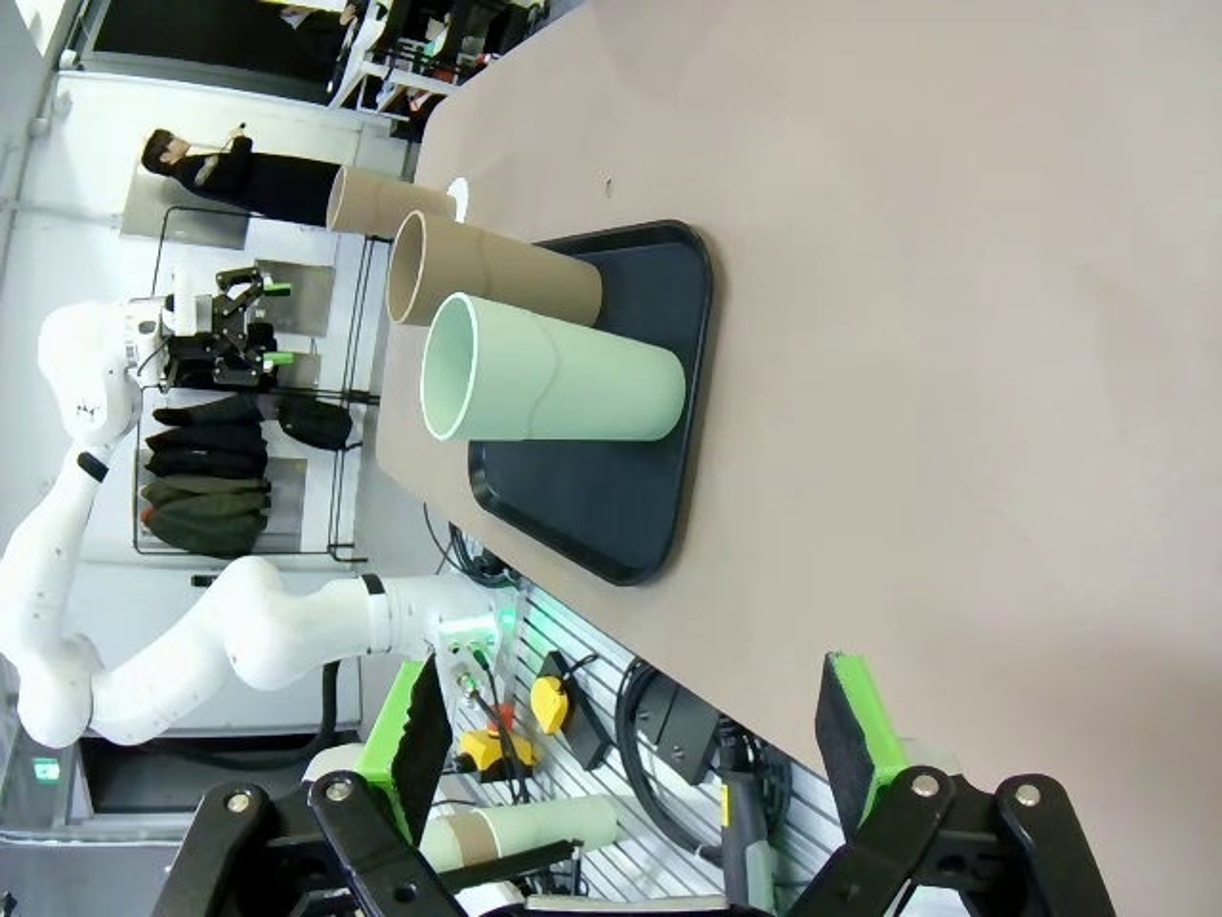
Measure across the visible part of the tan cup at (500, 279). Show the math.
Real span ≈ 17.3 cm
Edges: (389, 264), (601, 294)
Span in pixels = √((601 − 389)² + (294 − 264)²) = 214 px
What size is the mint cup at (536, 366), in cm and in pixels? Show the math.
Real span ≈ 17.0 cm
Edges: (422, 366), (680, 366)
Span in pixels = 680 − 422 = 258 px
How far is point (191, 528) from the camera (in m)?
3.54
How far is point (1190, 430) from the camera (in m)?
0.21
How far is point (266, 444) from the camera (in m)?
3.76
